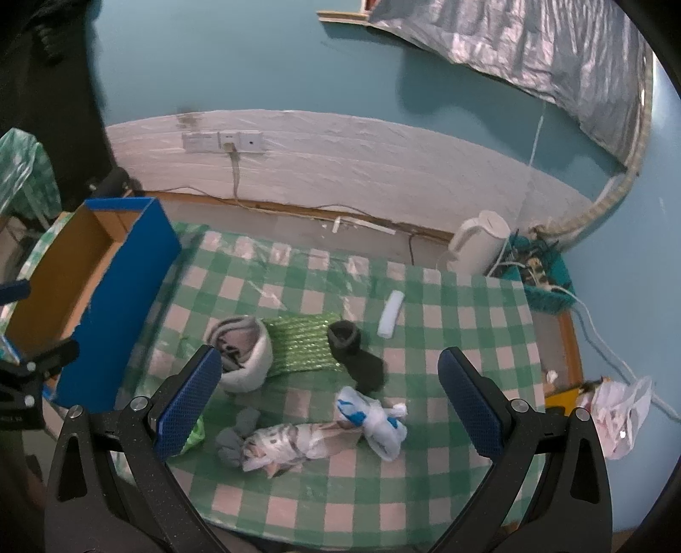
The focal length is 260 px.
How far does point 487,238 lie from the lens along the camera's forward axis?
0.68m

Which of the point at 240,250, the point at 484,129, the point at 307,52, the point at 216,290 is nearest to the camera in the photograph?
the point at 216,290

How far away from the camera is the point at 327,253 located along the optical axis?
391 mm

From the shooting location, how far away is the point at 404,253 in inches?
36.21

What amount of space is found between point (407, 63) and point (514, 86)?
28.9 cm

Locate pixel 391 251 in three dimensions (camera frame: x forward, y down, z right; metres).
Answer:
(0.922, -0.087, 0.224)

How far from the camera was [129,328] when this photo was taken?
0.888ft

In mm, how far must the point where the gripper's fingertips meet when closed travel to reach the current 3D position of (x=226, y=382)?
176

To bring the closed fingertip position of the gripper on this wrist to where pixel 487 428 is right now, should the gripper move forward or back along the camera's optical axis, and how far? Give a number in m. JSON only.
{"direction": "back", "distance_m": 0.068}

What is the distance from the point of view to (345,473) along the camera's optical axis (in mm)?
232

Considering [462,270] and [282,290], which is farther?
[462,270]

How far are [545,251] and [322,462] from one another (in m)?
1.08

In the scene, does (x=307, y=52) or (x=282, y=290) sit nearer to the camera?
(x=282, y=290)

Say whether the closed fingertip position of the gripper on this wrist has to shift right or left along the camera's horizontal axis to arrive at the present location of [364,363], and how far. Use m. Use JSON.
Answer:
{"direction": "right", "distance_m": 0.040}

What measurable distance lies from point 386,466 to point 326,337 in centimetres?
18.1

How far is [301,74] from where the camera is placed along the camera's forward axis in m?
0.58

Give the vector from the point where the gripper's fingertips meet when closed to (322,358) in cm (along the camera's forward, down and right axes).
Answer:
(18.4, 6.6, -1.0)

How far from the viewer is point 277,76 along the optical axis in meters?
0.59

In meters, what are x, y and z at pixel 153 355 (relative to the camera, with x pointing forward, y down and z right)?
(0.271, 0.102, -0.225)

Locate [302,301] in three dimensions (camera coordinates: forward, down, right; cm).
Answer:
(36.1, 3.6, -3.7)

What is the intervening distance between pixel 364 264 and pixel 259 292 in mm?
157

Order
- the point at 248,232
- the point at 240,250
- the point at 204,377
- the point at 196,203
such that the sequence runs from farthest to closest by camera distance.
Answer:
the point at 196,203 > the point at 248,232 > the point at 240,250 > the point at 204,377

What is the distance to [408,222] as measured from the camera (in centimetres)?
94.3

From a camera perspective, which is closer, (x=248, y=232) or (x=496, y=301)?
(x=496, y=301)

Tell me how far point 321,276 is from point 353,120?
0.55 meters

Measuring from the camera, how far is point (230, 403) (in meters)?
0.27

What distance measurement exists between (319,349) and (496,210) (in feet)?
2.80
